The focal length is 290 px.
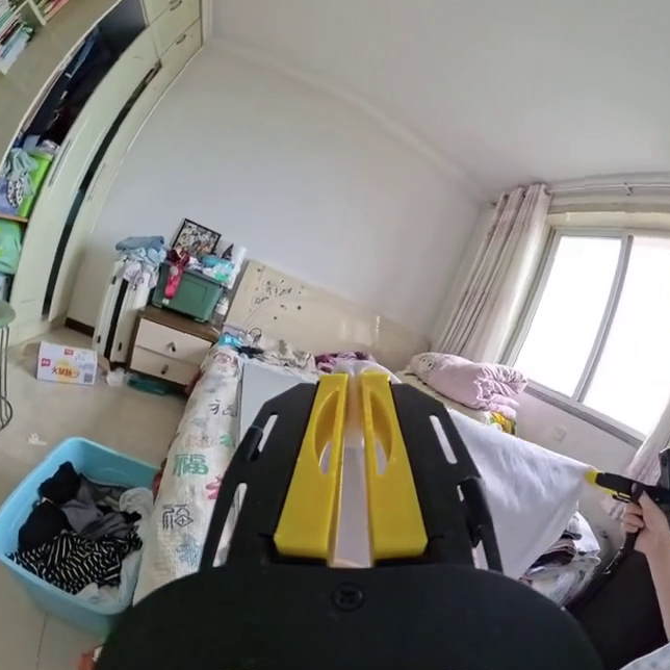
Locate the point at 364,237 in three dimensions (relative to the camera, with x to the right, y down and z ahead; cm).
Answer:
(27.7, -94.7, 274.9)

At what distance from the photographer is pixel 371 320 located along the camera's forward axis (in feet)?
9.514

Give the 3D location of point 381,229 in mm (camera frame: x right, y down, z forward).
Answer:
(445, -1053, 2782)

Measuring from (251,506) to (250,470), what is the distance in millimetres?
12

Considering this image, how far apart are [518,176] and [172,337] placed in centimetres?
340.8

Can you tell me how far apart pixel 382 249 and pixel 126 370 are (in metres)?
2.475

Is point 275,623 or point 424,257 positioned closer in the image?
point 275,623

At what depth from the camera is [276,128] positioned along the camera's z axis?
7.556 ft

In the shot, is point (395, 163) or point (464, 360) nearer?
point (464, 360)

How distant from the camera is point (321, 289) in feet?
8.804

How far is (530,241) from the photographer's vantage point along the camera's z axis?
221.9cm

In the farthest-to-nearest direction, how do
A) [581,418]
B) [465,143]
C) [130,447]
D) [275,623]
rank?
1. [465,143]
2. [581,418]
3. [130,447]
4. [275,623]

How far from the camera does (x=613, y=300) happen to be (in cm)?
159.5

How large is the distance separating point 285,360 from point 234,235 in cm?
121.2

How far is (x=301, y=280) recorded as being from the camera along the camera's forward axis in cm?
260.2

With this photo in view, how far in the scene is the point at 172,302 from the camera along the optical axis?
198.3 centimetres

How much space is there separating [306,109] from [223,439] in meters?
2.882

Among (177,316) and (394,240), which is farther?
(394,240)

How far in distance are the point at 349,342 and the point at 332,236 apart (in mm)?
1013

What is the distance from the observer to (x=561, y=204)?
210.4cm

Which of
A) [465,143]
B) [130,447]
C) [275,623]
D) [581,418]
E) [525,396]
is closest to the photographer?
[275,623]

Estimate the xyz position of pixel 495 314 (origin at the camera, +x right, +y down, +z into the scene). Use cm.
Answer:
(139.2, -20.4, 230.0)

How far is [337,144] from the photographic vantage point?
8.165ft
